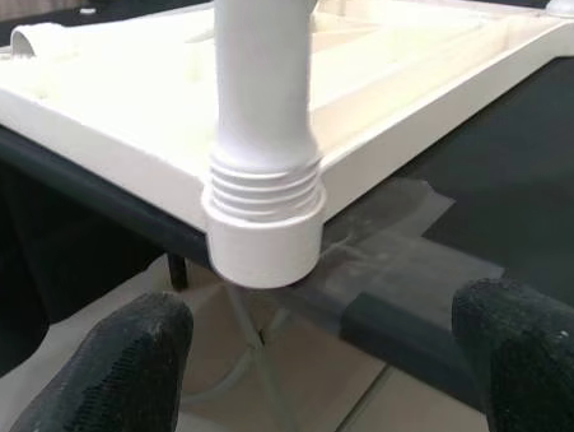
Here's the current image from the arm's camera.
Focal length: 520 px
foreground pick, the point at (508, 46) vs the point at (465, 349)	The point at (465, 349)
the point at (348, 237) z distance from camera	10 inches
the point at (218, 162) z distance from camera	8 inches
farther target (the point at (568, 393), the point at (457, 165))	The point at (457, 165)
the point at (162, 382) depth value	3 inches
the point at (457, 165) distance from the point at (568, 393)	11 inches
direct distance the point at (348, 237)–the point at (218, 162)	3 inches
